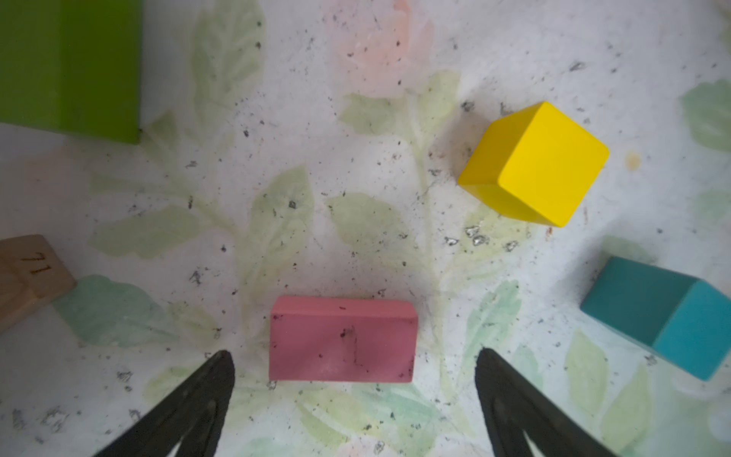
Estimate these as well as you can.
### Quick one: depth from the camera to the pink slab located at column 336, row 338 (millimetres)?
About 104mm.

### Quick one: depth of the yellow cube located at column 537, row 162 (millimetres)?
About 85mm.

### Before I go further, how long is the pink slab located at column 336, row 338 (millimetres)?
About 59mm.

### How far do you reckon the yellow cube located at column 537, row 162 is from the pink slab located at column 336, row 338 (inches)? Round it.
About 4in.

